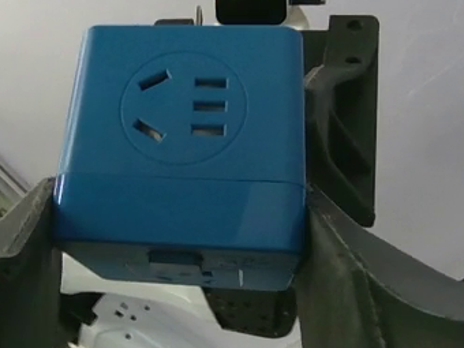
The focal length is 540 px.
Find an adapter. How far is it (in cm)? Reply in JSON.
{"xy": [180, 152], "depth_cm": 12.4}
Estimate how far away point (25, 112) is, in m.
0.801
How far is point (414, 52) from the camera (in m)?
0.658
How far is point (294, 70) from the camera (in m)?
0.131
